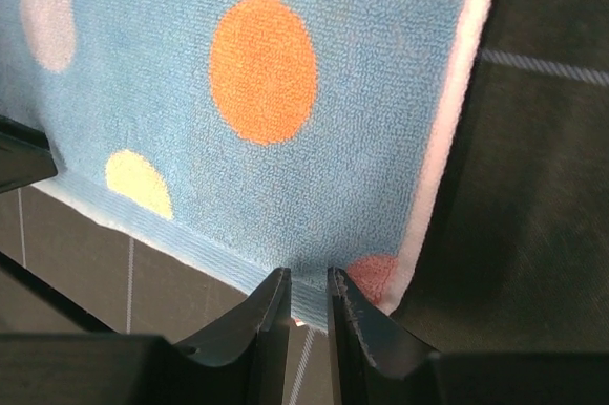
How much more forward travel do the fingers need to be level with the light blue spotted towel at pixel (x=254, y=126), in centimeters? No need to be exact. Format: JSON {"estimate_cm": 4}
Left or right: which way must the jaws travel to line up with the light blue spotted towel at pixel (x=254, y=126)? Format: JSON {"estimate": "left"}
